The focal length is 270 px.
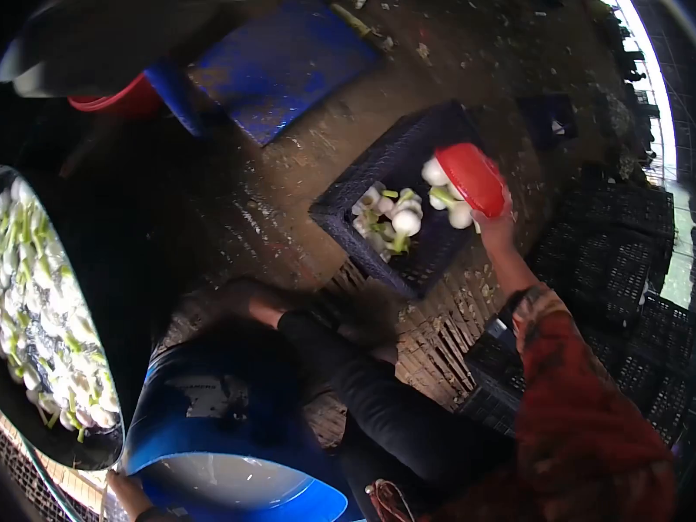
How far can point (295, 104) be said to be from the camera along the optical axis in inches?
20.62

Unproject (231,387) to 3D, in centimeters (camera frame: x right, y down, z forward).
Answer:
(-25.5, 27.3, 49.2)

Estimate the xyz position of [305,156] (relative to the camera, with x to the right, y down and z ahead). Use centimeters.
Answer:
(-11.3, -27.6, 66.4)

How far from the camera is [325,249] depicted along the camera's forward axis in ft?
2.43

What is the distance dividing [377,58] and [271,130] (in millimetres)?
455

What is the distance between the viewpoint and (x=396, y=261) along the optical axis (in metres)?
0.75

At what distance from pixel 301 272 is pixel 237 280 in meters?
0.18

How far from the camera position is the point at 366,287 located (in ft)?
2.67

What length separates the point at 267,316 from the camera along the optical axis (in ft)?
2.07

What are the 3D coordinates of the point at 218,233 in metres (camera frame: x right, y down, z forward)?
(-0.333, -0.070, 0.628)

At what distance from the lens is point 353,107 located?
68.1cm

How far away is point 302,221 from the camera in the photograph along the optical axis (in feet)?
2.28

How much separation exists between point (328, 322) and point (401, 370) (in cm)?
41.9

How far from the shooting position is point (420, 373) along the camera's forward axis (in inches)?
40.62

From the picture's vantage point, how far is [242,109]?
488 mm

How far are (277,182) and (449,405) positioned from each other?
135.3cm

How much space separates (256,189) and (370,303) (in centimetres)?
47.5

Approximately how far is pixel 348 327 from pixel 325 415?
15.33 inches
